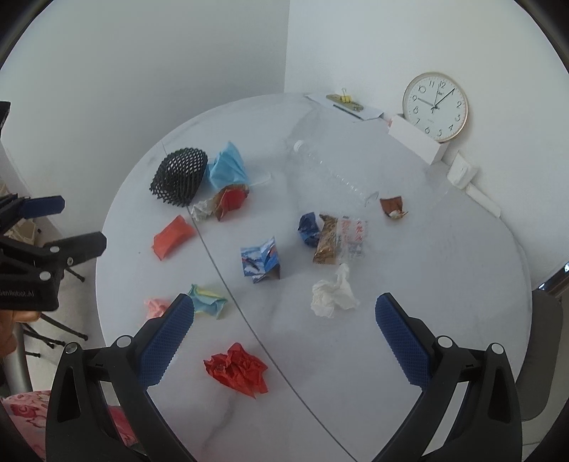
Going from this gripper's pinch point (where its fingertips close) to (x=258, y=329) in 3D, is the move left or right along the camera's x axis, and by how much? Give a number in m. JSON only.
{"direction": "left", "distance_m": 0.036}

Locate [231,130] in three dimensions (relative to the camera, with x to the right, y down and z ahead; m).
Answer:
(-0.156, -0.312, 0.593)

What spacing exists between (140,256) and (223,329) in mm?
209

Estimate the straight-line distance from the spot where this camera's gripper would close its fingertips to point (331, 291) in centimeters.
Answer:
18.6

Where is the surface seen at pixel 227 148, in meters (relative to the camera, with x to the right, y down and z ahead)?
(-0.112, -0.173, 0.404)

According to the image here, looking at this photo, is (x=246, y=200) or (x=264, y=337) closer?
(x=264, y=337)

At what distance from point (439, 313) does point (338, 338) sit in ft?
0.653

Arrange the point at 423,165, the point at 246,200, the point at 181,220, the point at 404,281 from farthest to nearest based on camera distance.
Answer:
the point at 423,165 → the point at 246,200 → the point at 181,220 → the point at 404,281

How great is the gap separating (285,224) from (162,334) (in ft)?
1.082

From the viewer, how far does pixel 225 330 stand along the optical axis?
28.2 cm

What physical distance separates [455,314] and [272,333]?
337 millimetres

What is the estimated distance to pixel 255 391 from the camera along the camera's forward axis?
234 millimetres

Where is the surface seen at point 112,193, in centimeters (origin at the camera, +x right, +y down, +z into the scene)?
(-100.5, -24.1, 98.1)

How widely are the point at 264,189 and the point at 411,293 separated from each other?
1.145 ft

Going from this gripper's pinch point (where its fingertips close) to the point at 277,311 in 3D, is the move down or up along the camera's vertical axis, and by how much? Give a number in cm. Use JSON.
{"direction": "down", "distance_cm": 7.5}

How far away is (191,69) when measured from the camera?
777mm

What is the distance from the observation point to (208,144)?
1.793 feet

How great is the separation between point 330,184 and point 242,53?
0.981m

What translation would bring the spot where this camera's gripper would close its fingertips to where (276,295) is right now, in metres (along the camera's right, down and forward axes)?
(-0.012, 0.055, 0.189)

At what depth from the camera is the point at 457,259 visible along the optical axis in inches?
14.47

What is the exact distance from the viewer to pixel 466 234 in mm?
409

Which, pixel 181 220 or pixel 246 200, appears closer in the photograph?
pixel 181 220

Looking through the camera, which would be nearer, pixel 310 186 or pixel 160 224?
pixel 160 224

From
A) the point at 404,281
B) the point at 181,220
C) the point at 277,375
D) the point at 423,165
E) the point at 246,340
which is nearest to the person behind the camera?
the point at 277,375

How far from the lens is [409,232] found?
15.81 inches

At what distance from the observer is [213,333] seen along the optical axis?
27.8 cm

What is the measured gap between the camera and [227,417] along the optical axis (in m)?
0.207
